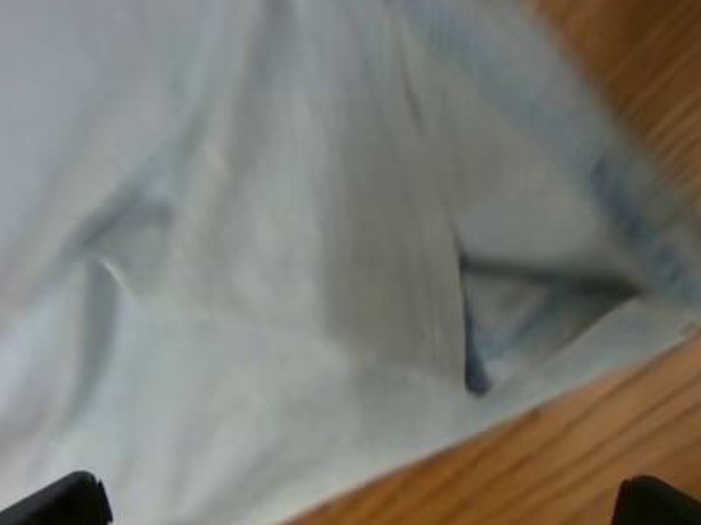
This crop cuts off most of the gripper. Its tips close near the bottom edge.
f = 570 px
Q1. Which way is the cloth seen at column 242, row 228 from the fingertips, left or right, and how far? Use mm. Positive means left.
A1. 37

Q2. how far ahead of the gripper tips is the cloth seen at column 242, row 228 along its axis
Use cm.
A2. 9.8

